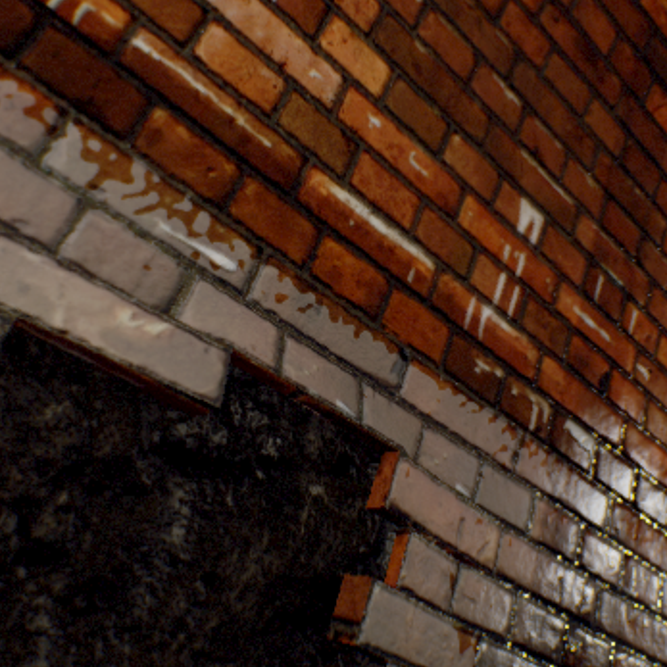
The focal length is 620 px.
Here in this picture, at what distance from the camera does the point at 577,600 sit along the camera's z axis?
1205mm

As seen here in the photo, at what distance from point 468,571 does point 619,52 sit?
50.0 inches

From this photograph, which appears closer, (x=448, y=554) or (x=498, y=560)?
(x=448, y=554)

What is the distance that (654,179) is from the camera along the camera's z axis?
1.57 m

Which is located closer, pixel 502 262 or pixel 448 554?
pixel 448 554

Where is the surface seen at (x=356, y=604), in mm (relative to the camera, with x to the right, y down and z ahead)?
(32, 371, 846)

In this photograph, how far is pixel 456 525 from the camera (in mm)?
1024

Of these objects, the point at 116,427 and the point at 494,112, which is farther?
the point at 494,112

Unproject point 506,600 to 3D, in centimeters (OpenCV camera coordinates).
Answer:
(31, 47, 109)

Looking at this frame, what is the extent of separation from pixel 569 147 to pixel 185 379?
43.0 inches

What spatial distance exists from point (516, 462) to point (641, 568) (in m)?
0.46

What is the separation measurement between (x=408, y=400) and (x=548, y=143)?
0.72 m

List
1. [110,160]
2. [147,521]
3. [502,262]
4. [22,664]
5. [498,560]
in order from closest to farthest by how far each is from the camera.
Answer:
[22,664], [147,521], [110,160], [498,560], [502,262]

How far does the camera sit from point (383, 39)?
3.67 feet

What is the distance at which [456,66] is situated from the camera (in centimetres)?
122

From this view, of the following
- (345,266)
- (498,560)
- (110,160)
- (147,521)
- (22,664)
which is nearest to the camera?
(22,664)

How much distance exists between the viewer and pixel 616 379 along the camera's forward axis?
4.61 ft

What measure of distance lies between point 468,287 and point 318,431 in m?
0.44

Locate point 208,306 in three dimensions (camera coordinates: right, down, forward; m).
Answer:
(-0.17, -0.04, 0.83)

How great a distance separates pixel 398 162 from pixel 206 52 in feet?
1.25

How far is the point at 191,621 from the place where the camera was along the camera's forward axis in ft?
2.48

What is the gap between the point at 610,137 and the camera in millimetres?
1484

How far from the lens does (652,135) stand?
1572mm
